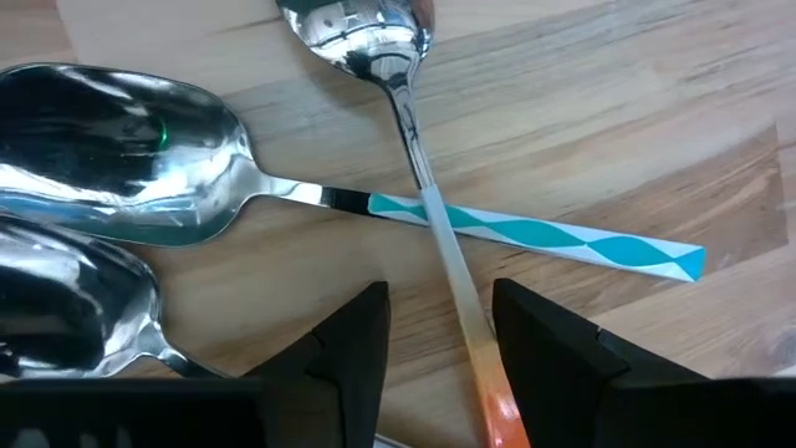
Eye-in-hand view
Operator: If the robot grabbed at the view's centre and missed the teal-and-white-handled spoon near (x=535, y=237), which way should the next attempt move, right or left?
1: right 2: left
Robot: 1: right
Operator: With the gripper at the image centre, which of its sides is less likely to bump the teal-and-white-handled spoon near (x=535, y=237), left or right?
1: left 2: right
Robot: 1: left
